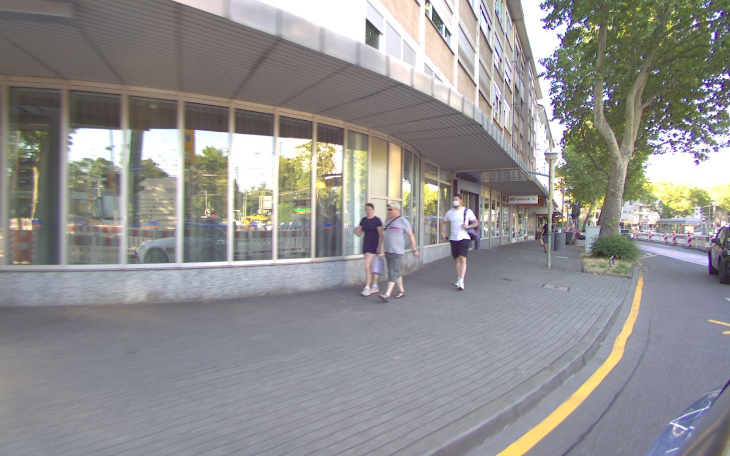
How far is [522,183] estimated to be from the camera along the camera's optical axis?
783 inches

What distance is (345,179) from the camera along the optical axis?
760 centimetres

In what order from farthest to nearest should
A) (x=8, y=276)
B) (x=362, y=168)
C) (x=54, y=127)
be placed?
(x=362, y=168)
(x=54, y=127)
(x=8, y=276)

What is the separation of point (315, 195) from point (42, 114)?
414cm

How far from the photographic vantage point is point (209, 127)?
645 cm

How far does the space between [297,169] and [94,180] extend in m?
3.10

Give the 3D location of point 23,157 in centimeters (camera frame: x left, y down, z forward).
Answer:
(489, -97, 569)

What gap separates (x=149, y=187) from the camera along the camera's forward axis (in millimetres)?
6127

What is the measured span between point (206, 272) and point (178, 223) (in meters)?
0.81

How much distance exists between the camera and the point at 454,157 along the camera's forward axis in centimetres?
1201

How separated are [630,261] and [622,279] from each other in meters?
5.32

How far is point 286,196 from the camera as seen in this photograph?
23.4 ft

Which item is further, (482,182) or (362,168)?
(482,182)

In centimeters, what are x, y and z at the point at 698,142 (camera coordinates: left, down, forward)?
(-2262, -560, 2769)

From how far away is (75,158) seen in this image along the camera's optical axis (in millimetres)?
5806

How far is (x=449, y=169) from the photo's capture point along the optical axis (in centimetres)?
1469

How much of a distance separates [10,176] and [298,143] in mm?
4122

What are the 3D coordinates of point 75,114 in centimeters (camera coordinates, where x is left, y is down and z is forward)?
(420, -160, 578)

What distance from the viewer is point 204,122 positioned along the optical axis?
6.39 m

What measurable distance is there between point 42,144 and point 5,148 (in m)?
0.45

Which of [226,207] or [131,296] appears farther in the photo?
[226,207]

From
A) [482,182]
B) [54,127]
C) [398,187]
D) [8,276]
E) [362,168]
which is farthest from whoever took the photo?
[482,182]

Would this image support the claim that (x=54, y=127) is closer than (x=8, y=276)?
No
